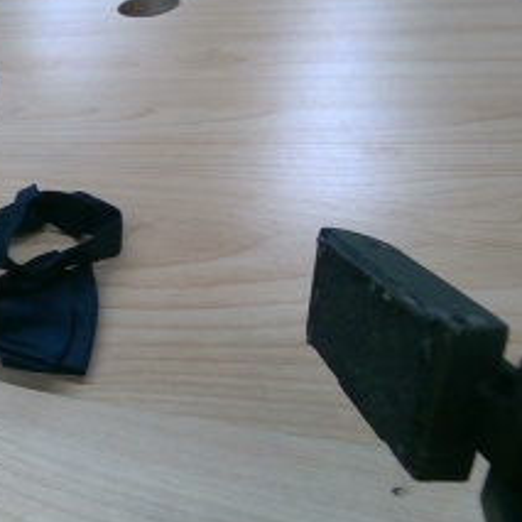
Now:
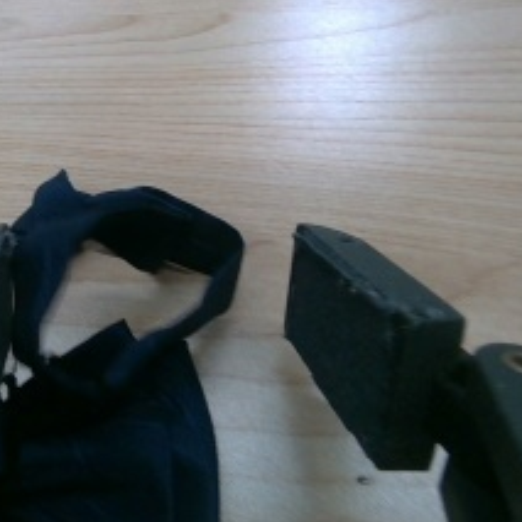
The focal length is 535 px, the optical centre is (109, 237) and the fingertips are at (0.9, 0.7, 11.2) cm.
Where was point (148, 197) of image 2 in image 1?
[78, 196]
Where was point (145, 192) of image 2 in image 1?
[78, 194]
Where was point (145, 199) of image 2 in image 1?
[77, 198]
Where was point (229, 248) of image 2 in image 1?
[110, 218]
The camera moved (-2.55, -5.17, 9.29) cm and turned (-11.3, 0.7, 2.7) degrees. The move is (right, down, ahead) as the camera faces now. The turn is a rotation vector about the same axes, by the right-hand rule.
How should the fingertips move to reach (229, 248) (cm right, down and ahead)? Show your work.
Same point in image 1: (110, 218)
Lens distortion: small
Corrected for the turn = (110, 218) rotated by (11.3, -0.7, -2.7) degrees = (100, 110)
Shift in y = 110 - 248 = -138 px
Pixels from centre = 110 - 237 = -127 px
Depth = (focal length × move down - pixels from centre × move ahead) / shift = (535 × (-5.17) - (-127) × 9.29) / (-138) = (-2765.95 - (-1179.83)) / (-138) = -1586.12 / (-138) = 11.5 cm
Right of the camera = (x - centre x) × depth / focal length = (229 - 109) × 11.5 / 535 = 2.6 cm
Down from the camera = (y - centre y) × depth / focal length = (248 - 237) × 11.5 / 535 = 0.2 cm
Offset = (right, down, depth) - fingertips = (2.6, 0.2, 11.5) - (0.9, 0.7, 11.2) = (1.7, -0.5, 0.3) cm
If I closed now, would that point be between the fingertips? yes
